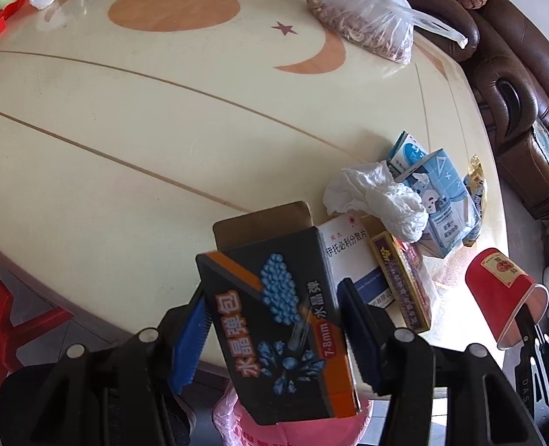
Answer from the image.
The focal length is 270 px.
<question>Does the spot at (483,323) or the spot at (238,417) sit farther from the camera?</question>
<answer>the spot at (238,417)</answer>
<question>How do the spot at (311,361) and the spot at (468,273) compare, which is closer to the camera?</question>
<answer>the spot at (311,361)</answer>
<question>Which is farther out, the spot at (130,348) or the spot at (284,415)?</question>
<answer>the spot at (284,415)</answer>
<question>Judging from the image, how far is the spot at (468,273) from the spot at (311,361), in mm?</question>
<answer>219 millimetres</answer>
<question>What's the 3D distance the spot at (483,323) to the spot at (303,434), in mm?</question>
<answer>414 millimetres</answer>
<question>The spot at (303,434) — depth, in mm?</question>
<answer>423 millimetres</answer>
